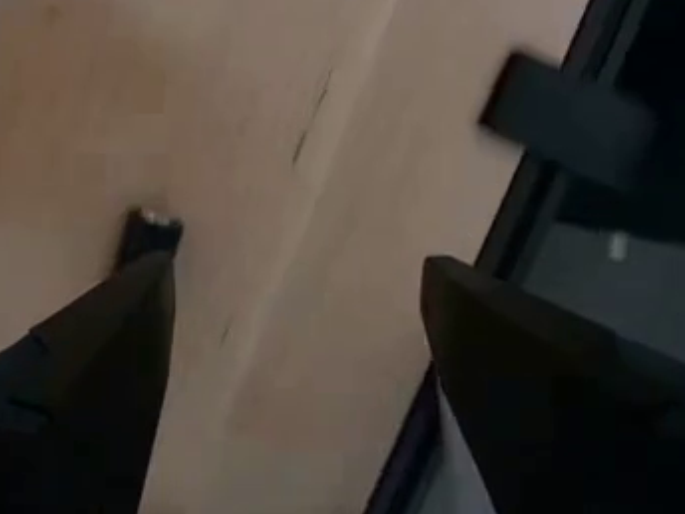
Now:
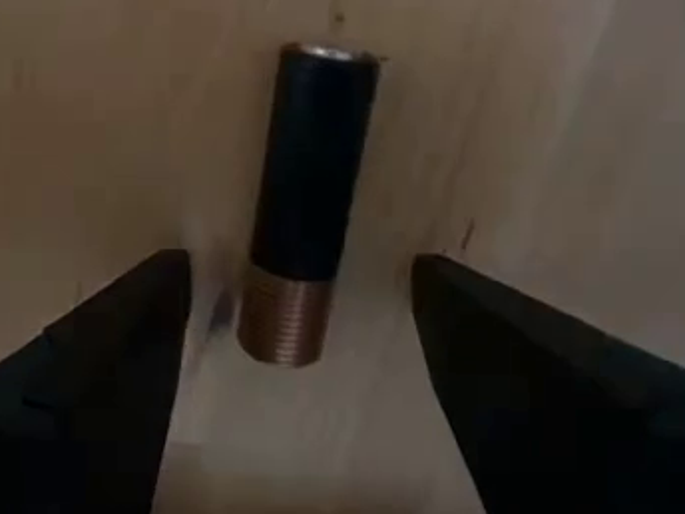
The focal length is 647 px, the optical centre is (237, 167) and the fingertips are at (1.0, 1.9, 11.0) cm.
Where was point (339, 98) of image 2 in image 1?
[157, 245]
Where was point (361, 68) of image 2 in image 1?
[174, 229]
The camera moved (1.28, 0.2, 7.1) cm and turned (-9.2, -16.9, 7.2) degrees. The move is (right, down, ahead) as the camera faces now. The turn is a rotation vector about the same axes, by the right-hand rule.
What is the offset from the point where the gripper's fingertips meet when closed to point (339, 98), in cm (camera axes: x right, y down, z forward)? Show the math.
Match in image 1: (157, 245)
Lens distortion: small
Corrected for the turn = (157, 245) rotated by (9.2, 16.9, -7.2) degrees = (353, 138)
Shift in y = 138 − 98 = 40 px
Pixels from centre = 138 − 167 = -29 px
Depth = (focal length × move down − pixels from centre × move ahead) ÷ shift = (647 × 0.2 − (-29) × 7.1) ÷ 40 = (129.4 − (-205.9)) ÷ 40 = 335.3 ÷ 40 = 8.4 cm
Right of the camera = (x − centre x) × depth ÷ focal length = (339 − 237) × 8.4 ÷ 647 = 1.3 cm
Down from the camera = (y − centre y) × depth ÷ focal length = (98 − 167) × 8.4 ÷ 647 = -0.9 cm
Offset = (right, down, depth) − fingertips = (1.3, -0.9, 8.4) − (1.0, 1.9, 11.0) = (0.3, -2.8, -2.6) cm
Between the fingers? no
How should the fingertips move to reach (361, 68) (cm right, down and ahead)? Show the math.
Match in image 1: (174, 229)
Lens distortion: small
Corrected for the turn = (174, 229) rotated by (9.2, 16.9, -7.2) degrees = (368, 120)
Shift in y = 120 − 68 = 52 px
Pixels from centre = 120 − 167 = -47 px
Depth = (focal length × move down − pixels from centre × move ahead) ÷ shift = (647 × 0.2 − (-47) × 7.1) ÷ 52 = (129.4 − (-333.7)) ÷ 52 = 463.1 ÷ 52 = 8.9 cm
Right of the camera = (x − centre x) × depth ÷ focal length = (361 − 237) × 8.9 ÷ 647 = 1.7 cm
Down from the camera = (y − centre y) × depth ÷ focal length = (68 − 167) × 8.9 ÷ 647 = -1.4 cm
Offset = (right, down, depth) − fingertips = (1.7, -1.4, 8.9) − (1.0, 1.9, 11.0) = (0.7, -3.3, -2.1) cm
Between the fingers? no
